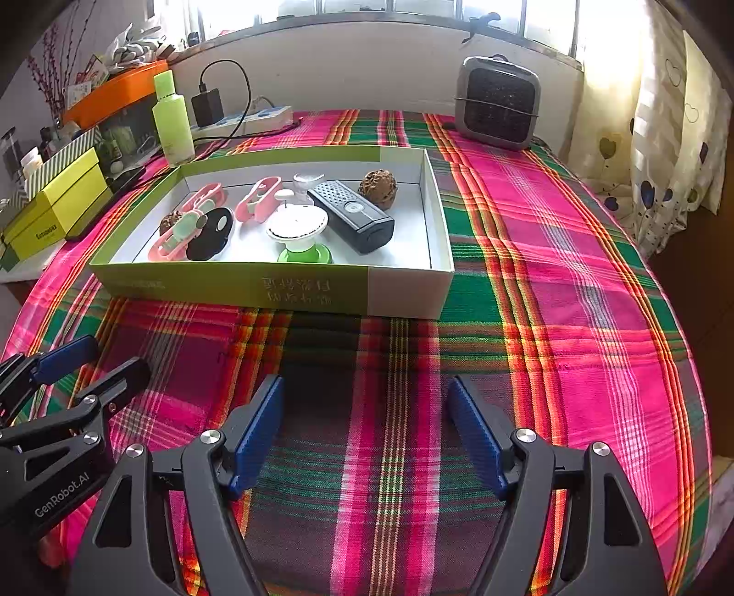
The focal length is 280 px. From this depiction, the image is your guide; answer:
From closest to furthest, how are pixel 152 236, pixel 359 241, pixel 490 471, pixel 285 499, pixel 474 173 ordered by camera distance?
1. pixel 490 471
2. pixel 285 499
3. pixel 359 241
4. pixel 152 236
5. pixel 474 173

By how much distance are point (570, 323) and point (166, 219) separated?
290mm

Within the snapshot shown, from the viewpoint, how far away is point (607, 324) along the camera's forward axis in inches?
5.44

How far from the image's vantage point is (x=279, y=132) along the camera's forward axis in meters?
0.346

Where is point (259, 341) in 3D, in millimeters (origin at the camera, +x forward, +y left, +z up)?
(137, 53, -17)

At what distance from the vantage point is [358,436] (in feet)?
0.358

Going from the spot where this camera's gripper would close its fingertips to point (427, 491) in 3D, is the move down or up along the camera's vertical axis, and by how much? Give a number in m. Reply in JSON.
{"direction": "down", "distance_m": 0.037}

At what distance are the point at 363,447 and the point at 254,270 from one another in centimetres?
9.2

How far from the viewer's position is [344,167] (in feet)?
0.722

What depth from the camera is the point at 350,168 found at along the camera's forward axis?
8.70 inches

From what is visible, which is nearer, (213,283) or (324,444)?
(324,444)

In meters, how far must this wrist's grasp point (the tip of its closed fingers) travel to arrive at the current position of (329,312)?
0.042

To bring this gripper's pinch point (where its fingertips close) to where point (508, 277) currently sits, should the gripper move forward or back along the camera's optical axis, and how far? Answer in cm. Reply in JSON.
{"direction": "forward", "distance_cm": 3.3}

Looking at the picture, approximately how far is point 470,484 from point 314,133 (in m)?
0.414

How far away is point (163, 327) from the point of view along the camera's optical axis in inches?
5.58

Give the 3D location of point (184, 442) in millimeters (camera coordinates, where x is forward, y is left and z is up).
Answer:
(103, 85, -64)

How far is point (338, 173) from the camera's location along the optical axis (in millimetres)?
225

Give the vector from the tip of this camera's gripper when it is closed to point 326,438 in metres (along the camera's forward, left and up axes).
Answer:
(-0.020, 0.017, -0.018)

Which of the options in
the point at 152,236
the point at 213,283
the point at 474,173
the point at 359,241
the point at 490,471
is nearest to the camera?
the point at 490,471

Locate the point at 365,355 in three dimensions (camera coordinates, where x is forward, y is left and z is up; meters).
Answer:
(0.132, -0.001, -0.022)

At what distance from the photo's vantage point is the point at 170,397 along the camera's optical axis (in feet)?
0.380

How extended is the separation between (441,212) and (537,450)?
123 millimetres

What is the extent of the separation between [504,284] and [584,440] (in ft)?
0.342

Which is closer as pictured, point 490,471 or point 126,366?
point 490,471

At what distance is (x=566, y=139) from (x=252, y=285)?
2.420 feet

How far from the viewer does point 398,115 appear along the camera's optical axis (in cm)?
40.0
